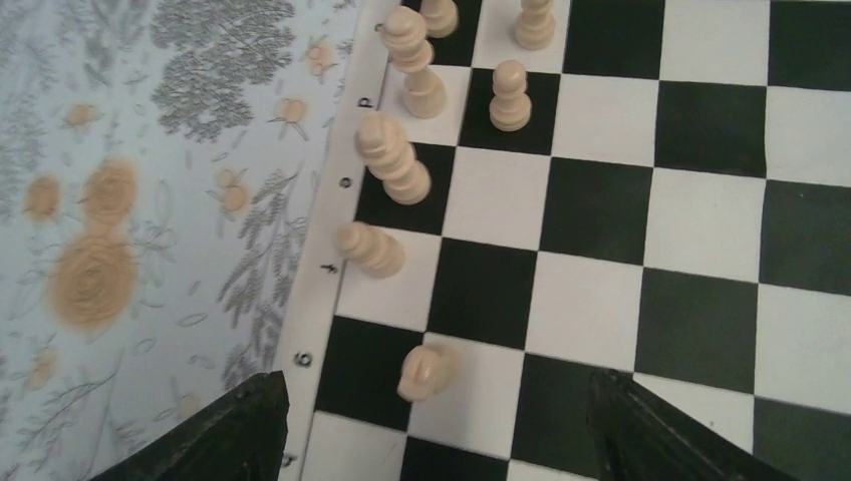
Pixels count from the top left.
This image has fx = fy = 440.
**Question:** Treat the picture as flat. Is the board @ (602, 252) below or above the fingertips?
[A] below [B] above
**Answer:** B

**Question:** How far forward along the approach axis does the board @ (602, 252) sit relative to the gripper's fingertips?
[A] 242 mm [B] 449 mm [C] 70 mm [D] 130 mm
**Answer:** C

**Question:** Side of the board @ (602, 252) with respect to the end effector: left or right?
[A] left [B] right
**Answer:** B

